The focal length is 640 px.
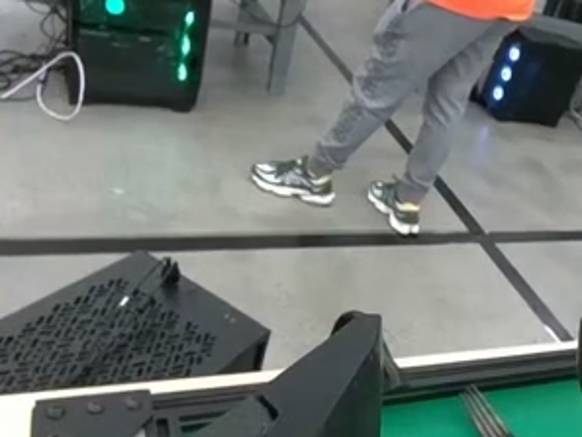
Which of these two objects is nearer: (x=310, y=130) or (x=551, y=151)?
(x=310, y=130)

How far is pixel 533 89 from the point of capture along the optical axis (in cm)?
327.8

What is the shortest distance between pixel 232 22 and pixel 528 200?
166.3cm

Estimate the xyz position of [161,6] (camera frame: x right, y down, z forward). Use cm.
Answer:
(-45.4, -77.4, 248.3)

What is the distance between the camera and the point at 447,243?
87.63 inches

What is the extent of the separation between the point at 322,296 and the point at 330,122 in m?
1.223

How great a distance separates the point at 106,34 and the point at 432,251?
4.654ft

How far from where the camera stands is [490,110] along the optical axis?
3.401m

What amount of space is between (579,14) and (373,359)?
13.232ft

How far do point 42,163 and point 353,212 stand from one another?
1.009 meters

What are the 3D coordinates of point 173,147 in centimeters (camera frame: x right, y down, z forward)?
(-40.7, -25.4, 243.8)

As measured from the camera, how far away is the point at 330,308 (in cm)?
182.9

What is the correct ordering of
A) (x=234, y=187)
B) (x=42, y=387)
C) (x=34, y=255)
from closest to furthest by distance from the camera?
(x=42, y=387) → (x=34, y=255) → (x=234, y=187)

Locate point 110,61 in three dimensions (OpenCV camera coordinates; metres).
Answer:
(-0.647, -0.581, 2.554)

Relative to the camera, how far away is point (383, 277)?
1.991 m

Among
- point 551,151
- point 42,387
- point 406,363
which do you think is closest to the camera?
point 406,363

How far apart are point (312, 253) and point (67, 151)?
89.4 centimetres

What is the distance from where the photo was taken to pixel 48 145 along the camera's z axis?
7.523 feet

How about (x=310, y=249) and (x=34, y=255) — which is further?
(x=310, y=249)

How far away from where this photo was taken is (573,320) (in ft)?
6.427

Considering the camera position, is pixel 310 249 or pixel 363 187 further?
pixel 363 187

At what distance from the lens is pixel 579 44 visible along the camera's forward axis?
324.8 cm

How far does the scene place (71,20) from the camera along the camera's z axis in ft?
8.106
